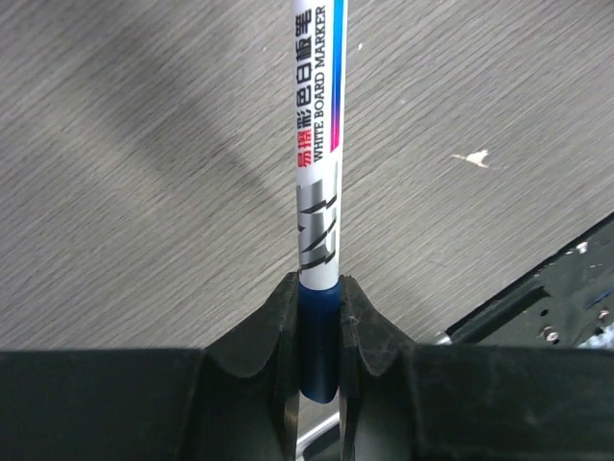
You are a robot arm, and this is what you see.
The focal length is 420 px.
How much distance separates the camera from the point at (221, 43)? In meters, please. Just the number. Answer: 0.147
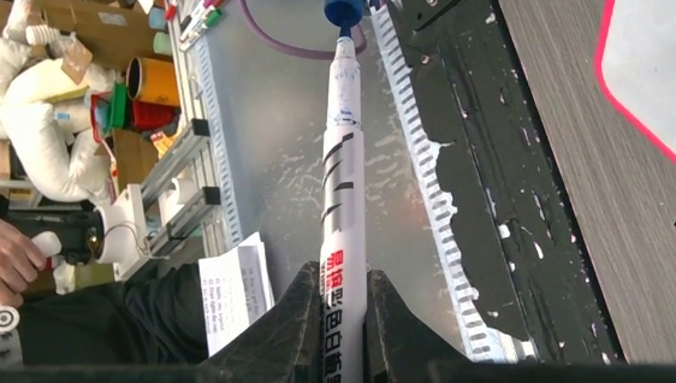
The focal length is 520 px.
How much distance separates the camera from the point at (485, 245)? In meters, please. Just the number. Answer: 0.434
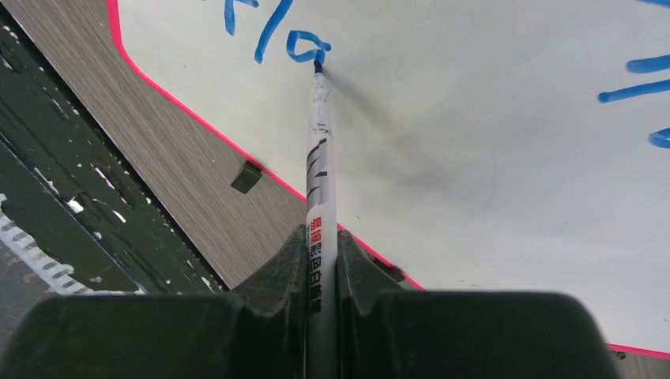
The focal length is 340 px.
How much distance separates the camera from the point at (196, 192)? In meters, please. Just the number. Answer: 0.277
